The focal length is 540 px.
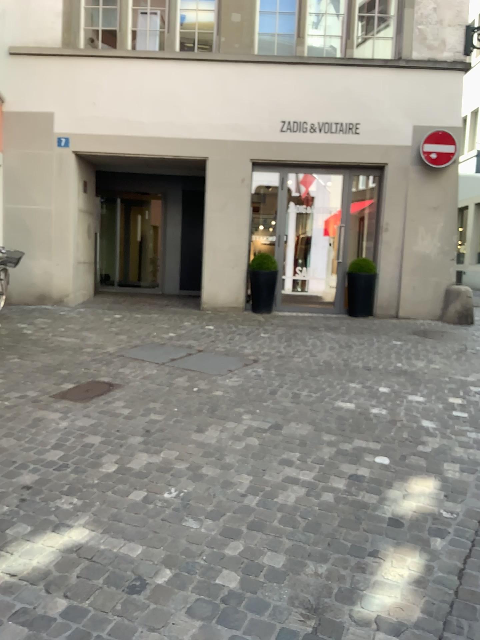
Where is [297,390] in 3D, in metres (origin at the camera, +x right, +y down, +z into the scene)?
(0.48, 0.61, 4.57)

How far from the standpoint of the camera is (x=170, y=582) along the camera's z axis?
6.80 feet

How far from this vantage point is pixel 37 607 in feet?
6.35

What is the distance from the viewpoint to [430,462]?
3.20m

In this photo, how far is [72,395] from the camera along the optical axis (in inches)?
167

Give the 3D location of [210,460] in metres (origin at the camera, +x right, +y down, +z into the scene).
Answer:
(-0.18, 0.83, 3.14)

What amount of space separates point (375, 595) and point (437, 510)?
0.80 metres

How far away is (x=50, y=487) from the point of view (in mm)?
2779

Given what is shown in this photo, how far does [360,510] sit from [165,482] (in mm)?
1014

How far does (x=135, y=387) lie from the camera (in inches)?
178

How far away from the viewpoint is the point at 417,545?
238 centimetres

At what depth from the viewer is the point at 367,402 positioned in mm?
4258

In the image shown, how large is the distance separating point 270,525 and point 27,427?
190 cm

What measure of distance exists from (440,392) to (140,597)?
10.8 ft

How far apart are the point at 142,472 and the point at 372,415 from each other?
1834mm

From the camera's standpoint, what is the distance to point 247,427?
3.68 meters

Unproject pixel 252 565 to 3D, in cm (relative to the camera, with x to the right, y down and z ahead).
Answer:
(5, 101, 219)
